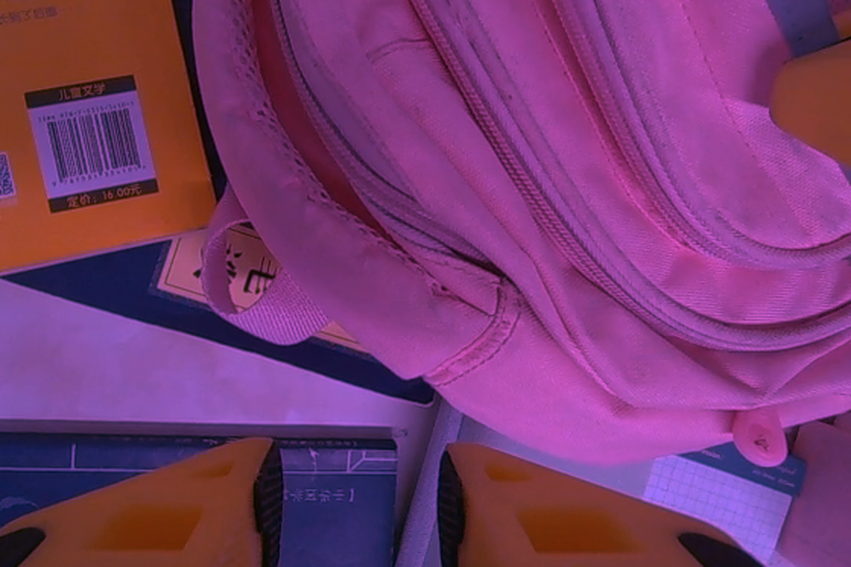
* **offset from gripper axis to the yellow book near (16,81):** 10.9 cm left, 3.9 cm up
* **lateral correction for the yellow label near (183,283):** left
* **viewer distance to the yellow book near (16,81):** 18.6 cm
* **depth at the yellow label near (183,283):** 21.1 cm
